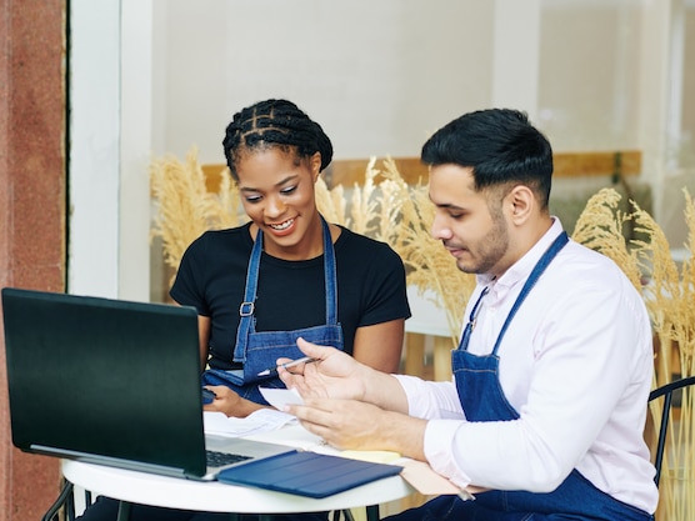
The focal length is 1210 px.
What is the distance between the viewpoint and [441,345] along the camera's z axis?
152 inches

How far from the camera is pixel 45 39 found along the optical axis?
4.01 metres

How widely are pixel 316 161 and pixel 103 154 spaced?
144cm

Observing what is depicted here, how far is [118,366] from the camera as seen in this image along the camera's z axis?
2.01m

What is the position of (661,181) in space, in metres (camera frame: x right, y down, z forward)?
(0.92, -0.23, 3.54)

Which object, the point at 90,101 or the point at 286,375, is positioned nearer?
the point at 286,375

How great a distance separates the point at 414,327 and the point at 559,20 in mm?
1064

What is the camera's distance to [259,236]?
308cm

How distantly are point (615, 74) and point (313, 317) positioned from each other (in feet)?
4.16

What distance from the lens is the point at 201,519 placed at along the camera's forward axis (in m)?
2.49

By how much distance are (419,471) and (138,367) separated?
53cm

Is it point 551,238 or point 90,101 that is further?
point 90,101

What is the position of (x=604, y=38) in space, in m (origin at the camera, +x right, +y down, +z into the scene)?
(0.76, -0.66, 3.60)

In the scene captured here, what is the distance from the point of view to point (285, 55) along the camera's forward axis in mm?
4119

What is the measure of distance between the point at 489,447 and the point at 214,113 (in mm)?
2427

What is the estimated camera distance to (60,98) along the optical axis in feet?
13.4

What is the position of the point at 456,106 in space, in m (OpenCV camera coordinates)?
(0.35, -0.49, 3.83)

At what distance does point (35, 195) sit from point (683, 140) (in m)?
2.06

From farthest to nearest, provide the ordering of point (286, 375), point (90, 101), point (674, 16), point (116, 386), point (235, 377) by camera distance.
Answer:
point (90, 101), point (674, 16), point (235, 377), point (286, 375), point (116, 386)

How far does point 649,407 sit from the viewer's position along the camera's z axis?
11.5 feet

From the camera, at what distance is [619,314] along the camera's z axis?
2117mm

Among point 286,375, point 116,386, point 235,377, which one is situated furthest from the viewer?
point 235,377

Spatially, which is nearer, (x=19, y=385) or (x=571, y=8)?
(x=19, y=385)
